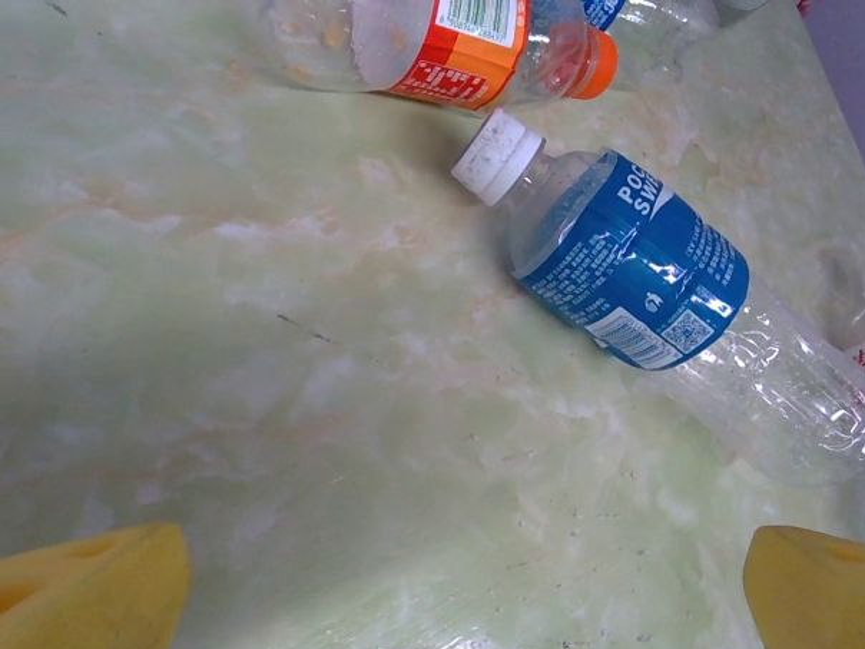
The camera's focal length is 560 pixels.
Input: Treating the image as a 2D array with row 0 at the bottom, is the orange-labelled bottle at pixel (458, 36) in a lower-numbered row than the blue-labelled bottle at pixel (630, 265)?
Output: no
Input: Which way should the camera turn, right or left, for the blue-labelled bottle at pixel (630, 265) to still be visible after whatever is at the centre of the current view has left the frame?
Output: right
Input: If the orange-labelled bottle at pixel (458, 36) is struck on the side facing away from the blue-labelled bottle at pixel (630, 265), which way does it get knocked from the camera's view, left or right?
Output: right
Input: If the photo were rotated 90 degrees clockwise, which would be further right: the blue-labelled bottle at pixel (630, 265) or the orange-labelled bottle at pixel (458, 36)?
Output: the orange-labelled bottle
